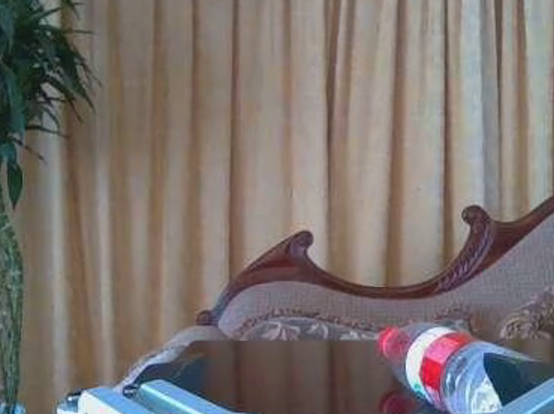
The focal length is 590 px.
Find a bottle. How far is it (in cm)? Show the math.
Location: (446, 366)
Edge pixels: (428, 403), (460, 331)
Size in the image = √((460 − 428)² + (403 − 331)²) = 79 px
True size ≈ 6.3 cm
Depth = focal length × true size / size in the image = 590 × 6.3 / 79 = 47.1 cm
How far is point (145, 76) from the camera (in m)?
2.35
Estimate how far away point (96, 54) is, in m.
2.34
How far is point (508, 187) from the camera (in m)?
2.42
